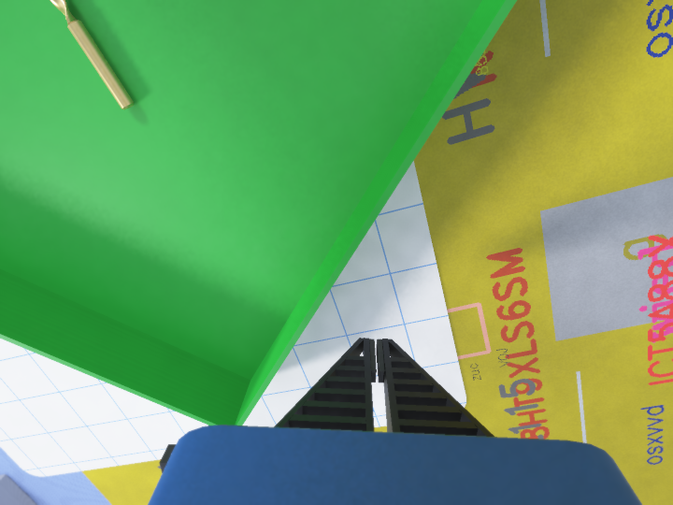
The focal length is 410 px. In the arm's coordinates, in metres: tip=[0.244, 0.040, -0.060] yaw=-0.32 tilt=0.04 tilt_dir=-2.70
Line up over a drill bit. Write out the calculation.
Drill bit: at (94, 56)
Where the gripper would land: (374, 301)
Offset right in the picture ≈ -0.094 m
Offset up in the picture ≈ 0.092 m
Picture right, in the arm's axes = (cos(yaw), sin(yaw)) = (cos(-0.32), sin(-0.32)) = (0.949, -0.315)
Picture up, in the arm's axes = (-sin(yaw), cos(yaw)) = (0.315, 0.949)
Move = offset right · picture right + offset up · picture up = -0.094 · (0.949, -0.315) + 0.092 · (0.315, 0.949) = (-0.060, 0.117) m
New position = tip + move = (0.244, 0.040) + (-0.060, 0.117) = (0.184, 0.157) m
Distance to move = √((-0.060)² + 0.117²) = 0.131 m
Already lined up (within 0.02 m)? 0.131 ≥ 0.02, so no
